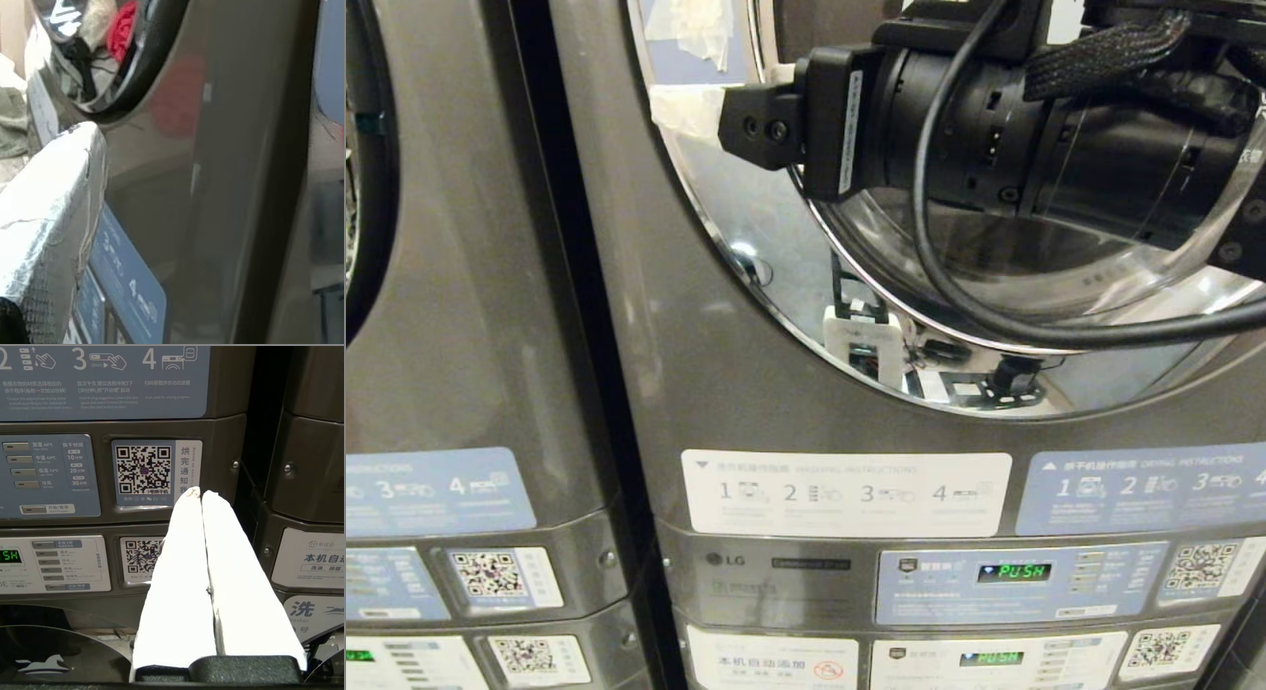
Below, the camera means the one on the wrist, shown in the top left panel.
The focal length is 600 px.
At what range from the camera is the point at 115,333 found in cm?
54.5

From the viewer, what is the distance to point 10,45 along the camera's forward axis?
4.729 ft

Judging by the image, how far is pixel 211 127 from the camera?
348 mm

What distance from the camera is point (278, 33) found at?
0.304m

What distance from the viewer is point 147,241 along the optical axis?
435 millimetres

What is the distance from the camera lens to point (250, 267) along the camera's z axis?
377mm

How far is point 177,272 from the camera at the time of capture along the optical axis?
0.406m

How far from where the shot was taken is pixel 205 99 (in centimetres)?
34.3

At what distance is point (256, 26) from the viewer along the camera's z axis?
0.307 m
